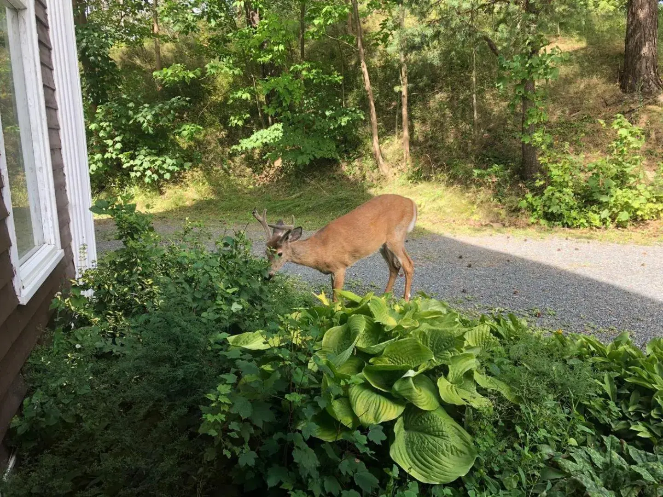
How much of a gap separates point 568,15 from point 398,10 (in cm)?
400

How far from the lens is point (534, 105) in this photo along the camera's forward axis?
8734 millimetres

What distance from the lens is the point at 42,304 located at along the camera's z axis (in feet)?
9.44

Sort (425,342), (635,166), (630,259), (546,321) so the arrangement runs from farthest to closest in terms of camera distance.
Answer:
(635,166) → (630,259) → (546,321) → (425,342)

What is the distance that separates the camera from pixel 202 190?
521 inches

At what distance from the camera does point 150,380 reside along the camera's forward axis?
2.39 m

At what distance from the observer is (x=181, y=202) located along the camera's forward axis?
12555mm

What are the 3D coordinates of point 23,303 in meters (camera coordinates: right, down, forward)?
(-1.53, 0.27, 2.40)

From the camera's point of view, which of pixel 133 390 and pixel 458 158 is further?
pixel 458 158

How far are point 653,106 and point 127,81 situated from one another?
1249cm

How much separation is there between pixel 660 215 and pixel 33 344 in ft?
29.5

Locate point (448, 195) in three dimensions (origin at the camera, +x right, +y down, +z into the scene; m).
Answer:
(2.50, -1.14, 10.34)

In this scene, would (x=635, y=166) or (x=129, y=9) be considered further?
(x=129, y=9)

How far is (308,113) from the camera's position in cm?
1189

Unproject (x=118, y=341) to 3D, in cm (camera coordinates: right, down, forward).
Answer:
(-124, 54, 281)

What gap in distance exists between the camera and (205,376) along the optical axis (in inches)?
95.0

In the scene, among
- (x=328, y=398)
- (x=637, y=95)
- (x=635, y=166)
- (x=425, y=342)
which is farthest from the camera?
(x=637, y=95)

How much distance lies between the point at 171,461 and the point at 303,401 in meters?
0.60

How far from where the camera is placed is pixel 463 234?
8617 millimetres

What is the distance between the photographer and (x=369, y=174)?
39.9ft

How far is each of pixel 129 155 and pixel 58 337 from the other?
1055 centimetres

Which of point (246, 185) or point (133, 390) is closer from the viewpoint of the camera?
point (133, 390)

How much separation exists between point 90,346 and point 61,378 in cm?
25
